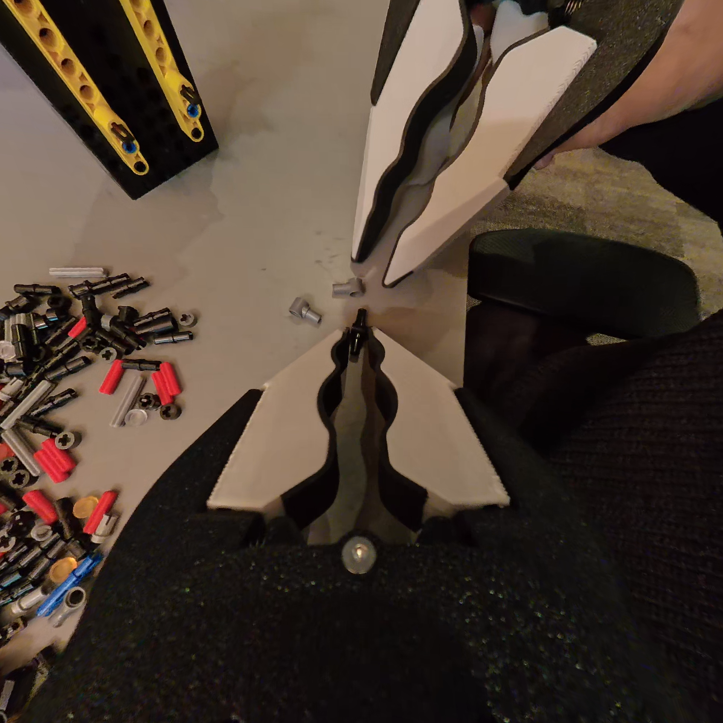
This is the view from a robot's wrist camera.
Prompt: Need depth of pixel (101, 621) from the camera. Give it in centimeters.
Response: Along the camera's viewing axis, pixel (101, 621) is 4.7cm out.

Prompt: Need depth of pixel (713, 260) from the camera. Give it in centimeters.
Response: Along the camera's viewing axis, pixel (713, 260) is 112.2cm out.

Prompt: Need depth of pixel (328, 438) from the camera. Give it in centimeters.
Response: Along the camera's viewing axis, pixel (328, 438) is 7.8cm out.

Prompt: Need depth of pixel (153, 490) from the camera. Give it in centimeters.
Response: Along the camera's viewing axis, pixel (153, 490) is 6.6cm out.

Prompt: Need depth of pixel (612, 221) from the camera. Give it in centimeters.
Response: Along the camera's viewing axis, pixel (612, 221) is 112.3cm out.

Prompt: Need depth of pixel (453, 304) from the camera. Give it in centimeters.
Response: Along the camera's viewing axis, pixel (453, 304) is 16.6cm out.

